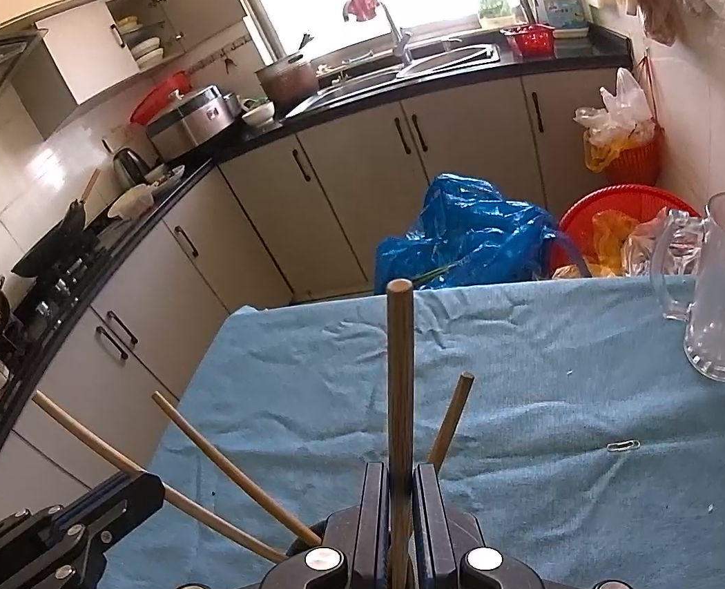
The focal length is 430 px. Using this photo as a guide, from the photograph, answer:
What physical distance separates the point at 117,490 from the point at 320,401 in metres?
0.296

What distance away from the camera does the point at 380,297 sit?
520 mm

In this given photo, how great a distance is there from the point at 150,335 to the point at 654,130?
147.0 cm

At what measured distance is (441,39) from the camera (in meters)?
1.433

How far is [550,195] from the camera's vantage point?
1.256m

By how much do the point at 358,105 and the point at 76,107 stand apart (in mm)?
1005

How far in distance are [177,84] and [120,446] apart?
1.486 m

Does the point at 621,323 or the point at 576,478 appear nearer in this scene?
the point at 576,478

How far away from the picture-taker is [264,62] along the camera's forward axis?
5.485ft

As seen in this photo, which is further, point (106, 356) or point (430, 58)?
point (430, 58)

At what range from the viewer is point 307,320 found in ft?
1.779

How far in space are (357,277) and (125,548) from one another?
4.666 ft

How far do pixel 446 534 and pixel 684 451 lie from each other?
287 mm

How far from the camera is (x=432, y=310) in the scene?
468mm

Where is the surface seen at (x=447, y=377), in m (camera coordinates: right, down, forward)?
(0.081, 0.078, 0.392)

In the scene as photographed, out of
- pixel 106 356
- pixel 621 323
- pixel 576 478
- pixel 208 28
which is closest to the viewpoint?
pixel 576 478

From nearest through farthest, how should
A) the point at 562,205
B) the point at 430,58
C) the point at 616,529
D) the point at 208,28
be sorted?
the point at 616,529 → the point at 562,205 → the point at 430,58 → the point at 208,28

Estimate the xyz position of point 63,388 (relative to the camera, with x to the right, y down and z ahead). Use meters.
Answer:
(-0.747, 0.194, 0.841)

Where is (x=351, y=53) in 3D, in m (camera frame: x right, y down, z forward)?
(-0.068, -1.084, 1.677)

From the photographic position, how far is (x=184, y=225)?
4.311 ft

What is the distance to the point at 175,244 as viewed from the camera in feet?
4.175

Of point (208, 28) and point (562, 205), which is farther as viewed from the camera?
point (208, 28)

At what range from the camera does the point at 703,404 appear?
0.262 m
